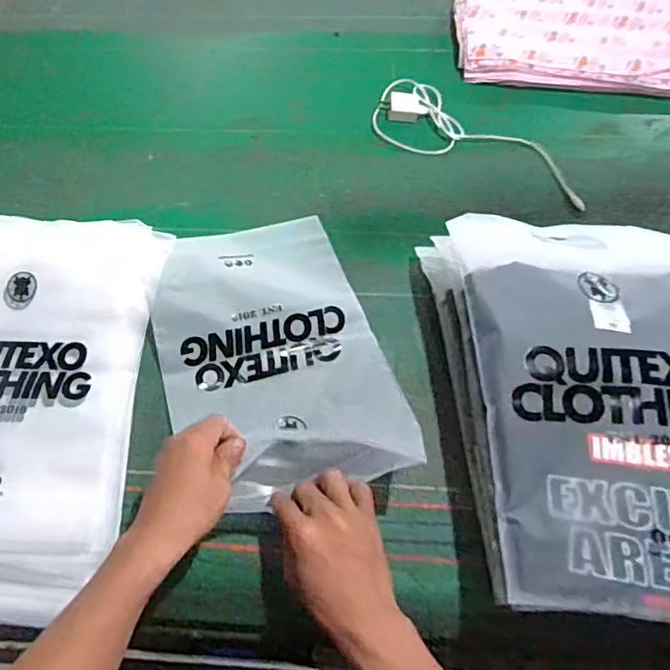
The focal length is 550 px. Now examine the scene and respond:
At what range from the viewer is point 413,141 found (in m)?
0.833

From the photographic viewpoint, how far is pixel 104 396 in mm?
595

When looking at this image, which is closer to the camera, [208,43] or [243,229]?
[243,229]

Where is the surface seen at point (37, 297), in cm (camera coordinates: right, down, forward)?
(-35.3, -4.0, 60.8)

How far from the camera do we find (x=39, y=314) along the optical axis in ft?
1.986

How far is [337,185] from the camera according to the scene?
0.773 metres

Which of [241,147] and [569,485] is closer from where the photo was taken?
[569,485]

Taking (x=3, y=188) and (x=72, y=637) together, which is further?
(x=3, y=188)

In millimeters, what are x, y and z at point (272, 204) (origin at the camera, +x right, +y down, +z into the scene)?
(-86, -179, 741)

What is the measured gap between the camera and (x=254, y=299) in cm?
66.7

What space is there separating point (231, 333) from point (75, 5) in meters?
0.747

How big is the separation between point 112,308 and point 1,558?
0.875 ft

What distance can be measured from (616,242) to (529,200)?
0.152 metres

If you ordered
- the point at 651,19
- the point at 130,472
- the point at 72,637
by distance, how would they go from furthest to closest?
the point at 651,19 > the point at 130,472 > the point at 72,637

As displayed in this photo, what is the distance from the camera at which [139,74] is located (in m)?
0.813

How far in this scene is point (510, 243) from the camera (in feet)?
2.052

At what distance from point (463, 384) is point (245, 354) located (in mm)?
232

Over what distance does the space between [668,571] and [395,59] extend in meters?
0.733

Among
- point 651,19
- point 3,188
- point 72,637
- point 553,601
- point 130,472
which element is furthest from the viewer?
point 651,19

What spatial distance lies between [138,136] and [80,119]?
0.111m

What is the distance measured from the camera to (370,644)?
48.7 cm

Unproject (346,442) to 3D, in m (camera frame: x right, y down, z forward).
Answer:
(0.004, 0.101, 0.602)

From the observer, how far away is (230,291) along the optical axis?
0.659 m
